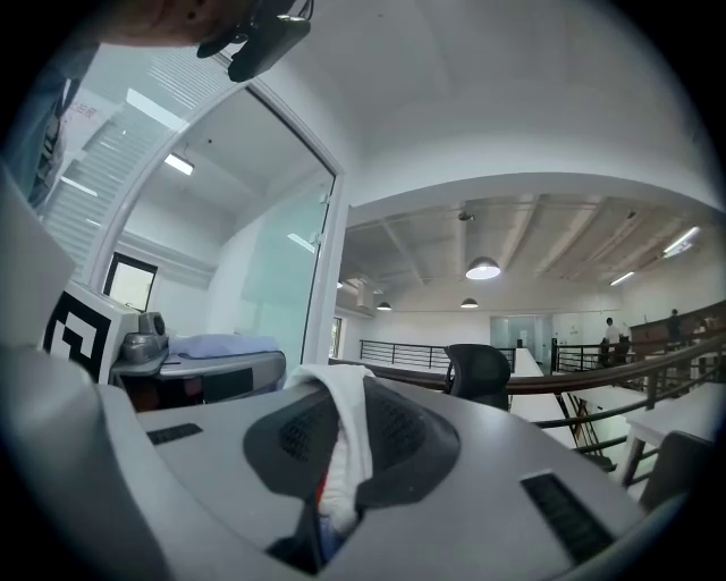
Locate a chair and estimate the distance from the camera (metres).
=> (477, 369), 0.47 m
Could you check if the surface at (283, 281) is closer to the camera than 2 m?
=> yes
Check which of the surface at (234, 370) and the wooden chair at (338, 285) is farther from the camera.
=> not in frame
